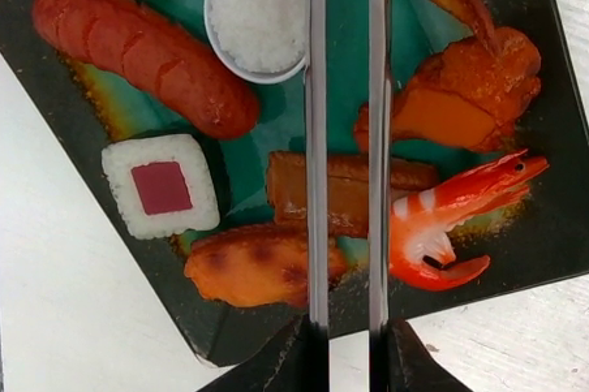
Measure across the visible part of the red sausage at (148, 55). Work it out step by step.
Physical size ≈ 2.7 cm
Endpoints: (133, 83), (168, 21)
Apparent size = √((168 - 133)² + (83 - 21)²) = 71 px
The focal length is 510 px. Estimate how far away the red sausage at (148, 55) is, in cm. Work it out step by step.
Depth = focal length · physical size / apparent size = 510 · 2.7 / 71 = 19.4 cm
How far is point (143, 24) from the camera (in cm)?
18.5
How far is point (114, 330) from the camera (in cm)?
30.5
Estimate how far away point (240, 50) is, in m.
0.184
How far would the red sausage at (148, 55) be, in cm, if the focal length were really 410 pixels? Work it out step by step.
Depth = focal length · physical size / apparent size = 410 · 2.7 / 71 = 15.6 cm
